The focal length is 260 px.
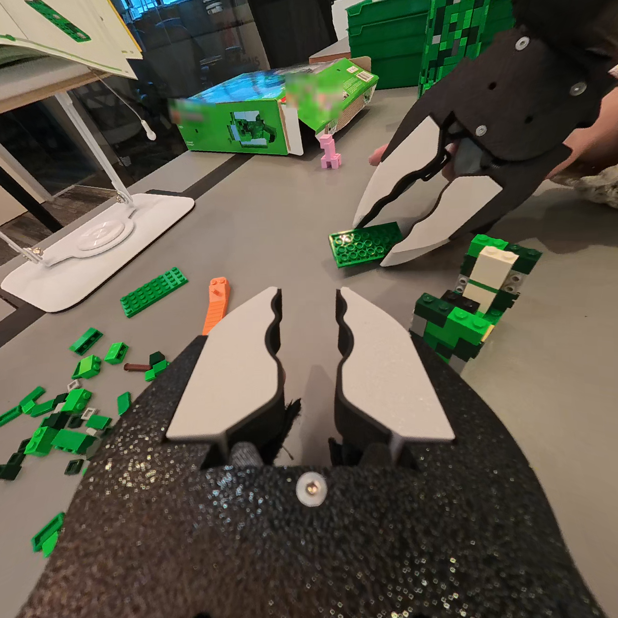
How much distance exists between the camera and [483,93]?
15.8 centimetres

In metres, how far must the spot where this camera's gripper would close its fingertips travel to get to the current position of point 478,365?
0.115

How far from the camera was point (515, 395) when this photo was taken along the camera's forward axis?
147 millimetres

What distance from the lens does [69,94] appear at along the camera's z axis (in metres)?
2.445

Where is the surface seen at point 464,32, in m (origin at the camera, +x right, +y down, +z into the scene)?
(0.200, -0.354, 0.333)

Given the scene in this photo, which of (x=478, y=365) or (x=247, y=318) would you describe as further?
(x=478, y=365)

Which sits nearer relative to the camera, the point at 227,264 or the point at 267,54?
the point at 227,264

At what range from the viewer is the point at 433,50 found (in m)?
0.351

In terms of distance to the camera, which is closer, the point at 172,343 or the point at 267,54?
the point at 172,343

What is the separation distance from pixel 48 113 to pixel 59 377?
3949mm

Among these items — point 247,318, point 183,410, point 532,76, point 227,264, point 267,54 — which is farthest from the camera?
point 267,54

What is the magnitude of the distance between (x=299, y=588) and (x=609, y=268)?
0.273m

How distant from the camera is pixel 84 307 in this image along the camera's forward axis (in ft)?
0.896

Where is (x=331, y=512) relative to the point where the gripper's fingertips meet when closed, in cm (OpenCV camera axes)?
(0.3, 4.6, -9.7)

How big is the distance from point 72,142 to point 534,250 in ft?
13.591

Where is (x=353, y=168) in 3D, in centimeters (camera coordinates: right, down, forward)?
(6.1, -19.5, 36.0)

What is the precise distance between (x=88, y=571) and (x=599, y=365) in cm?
22.9

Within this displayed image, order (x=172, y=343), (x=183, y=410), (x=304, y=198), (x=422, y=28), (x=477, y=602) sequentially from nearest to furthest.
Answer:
(x=477, y=602), (x=183, y=410), (x=172, y=343), (x=304, y=198), (x=422, y=28)

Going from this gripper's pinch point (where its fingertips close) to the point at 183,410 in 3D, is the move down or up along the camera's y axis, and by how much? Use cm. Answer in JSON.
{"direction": "down", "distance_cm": 3.6}

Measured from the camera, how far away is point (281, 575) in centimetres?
4.0

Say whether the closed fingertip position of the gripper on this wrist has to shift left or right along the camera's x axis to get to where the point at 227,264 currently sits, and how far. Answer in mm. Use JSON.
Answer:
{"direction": "left", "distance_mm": 87}

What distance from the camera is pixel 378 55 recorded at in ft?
1.715

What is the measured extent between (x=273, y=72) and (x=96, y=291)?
0.534 meters

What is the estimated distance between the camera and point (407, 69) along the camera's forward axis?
51.9cm

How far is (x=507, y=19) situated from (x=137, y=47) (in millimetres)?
549

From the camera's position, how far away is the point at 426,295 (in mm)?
129

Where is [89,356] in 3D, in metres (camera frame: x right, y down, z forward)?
(-0.182, 0.040, 0.215)
